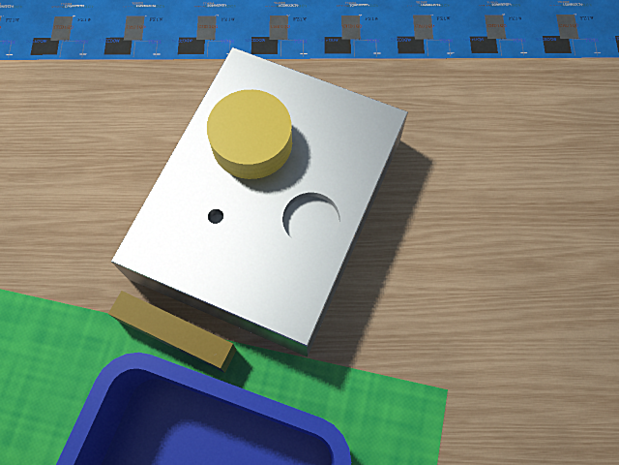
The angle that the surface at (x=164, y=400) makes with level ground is 0°.
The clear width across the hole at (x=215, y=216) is 9mm.
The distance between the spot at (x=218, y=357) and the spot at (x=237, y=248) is 59mm.
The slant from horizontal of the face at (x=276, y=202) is 0°.
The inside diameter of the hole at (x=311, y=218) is 31mm.
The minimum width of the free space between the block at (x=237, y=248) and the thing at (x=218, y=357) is 10mm.
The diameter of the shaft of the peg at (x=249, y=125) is 46mm.
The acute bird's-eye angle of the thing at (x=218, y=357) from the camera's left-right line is 25°.
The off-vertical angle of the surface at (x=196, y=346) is 90°.
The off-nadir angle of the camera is 20°.
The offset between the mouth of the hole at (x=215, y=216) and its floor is 8mm.
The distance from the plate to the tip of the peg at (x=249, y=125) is 18mm.
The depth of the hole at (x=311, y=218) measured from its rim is 6mm.
